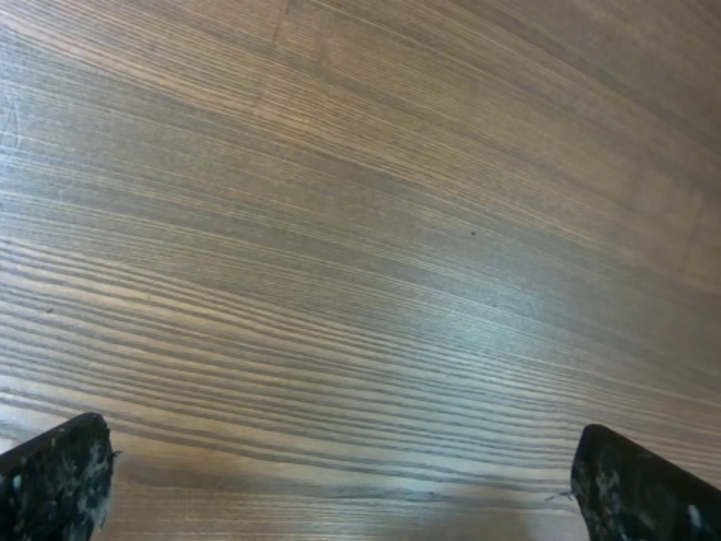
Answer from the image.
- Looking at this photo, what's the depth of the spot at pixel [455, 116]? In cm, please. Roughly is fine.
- 41 cm
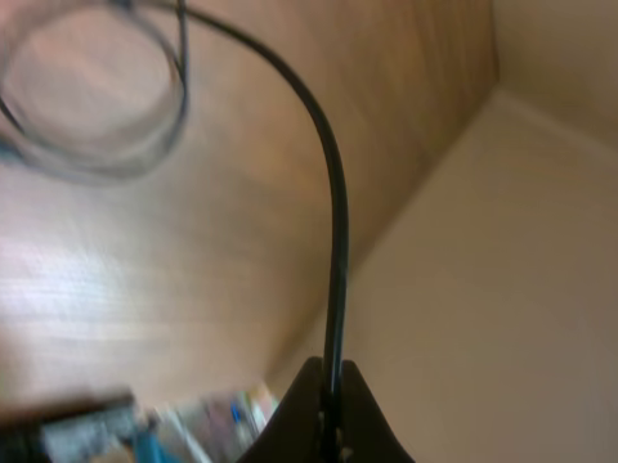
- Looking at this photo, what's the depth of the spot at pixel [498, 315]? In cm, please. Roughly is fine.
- 72 cm
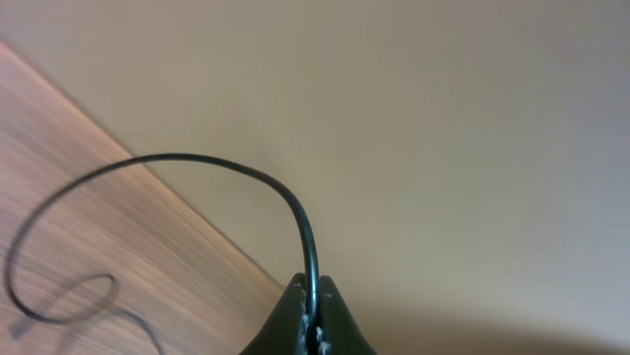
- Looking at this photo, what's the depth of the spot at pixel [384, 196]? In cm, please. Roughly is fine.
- 51 cm
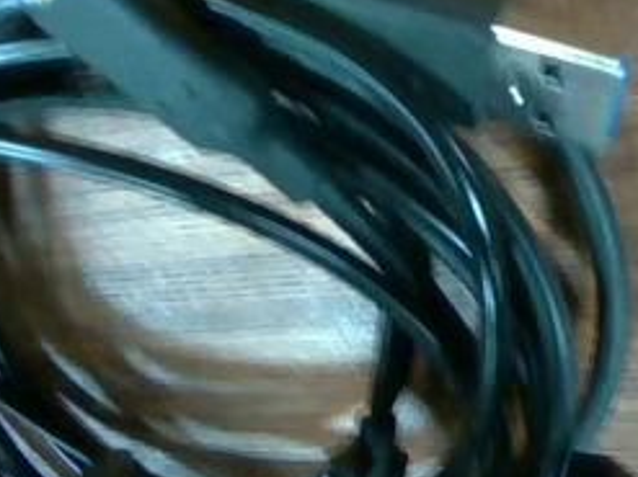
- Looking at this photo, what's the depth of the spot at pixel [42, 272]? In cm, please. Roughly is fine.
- 14 cm
